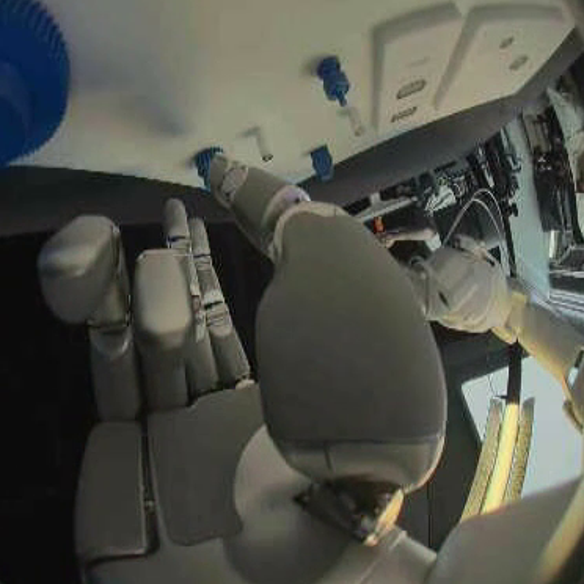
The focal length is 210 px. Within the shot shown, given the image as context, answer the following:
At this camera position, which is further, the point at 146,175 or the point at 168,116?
the point at 146,175

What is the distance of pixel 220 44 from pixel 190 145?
0.07 m

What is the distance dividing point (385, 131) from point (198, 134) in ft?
0.59

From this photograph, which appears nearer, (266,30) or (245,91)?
(266,30)

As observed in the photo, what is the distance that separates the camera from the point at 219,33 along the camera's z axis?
5.2 cm

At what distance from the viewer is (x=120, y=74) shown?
0.147 feet

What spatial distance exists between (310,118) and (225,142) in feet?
0.21

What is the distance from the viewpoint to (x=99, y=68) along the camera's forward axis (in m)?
0.04

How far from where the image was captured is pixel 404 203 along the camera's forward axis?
1.34 meters

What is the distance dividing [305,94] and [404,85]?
7.2 cm

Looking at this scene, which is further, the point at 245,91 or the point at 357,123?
the point at 357,123

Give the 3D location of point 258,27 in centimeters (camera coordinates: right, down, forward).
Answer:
(-0.9, -8.3, 5.6)

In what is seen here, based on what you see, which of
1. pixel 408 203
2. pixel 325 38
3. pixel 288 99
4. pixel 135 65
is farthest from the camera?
pixel 408 203

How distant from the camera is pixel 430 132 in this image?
22.8cm

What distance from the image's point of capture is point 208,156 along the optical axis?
121mm

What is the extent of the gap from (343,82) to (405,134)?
184mm

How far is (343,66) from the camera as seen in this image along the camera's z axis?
9.1 centimetres

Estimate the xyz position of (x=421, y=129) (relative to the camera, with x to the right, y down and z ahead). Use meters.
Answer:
(0.169, -0.154, 0.210)

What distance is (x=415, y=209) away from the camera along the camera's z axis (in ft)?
4.43

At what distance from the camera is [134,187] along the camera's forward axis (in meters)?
0.13

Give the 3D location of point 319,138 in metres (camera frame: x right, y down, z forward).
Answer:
(0.028, -0.108, 0.169)

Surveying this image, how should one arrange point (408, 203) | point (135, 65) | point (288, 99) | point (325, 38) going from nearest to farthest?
point (135, 65) < point (325, 38) < point (288, 99) < point (408, 203)

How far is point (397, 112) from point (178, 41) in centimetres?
16.9
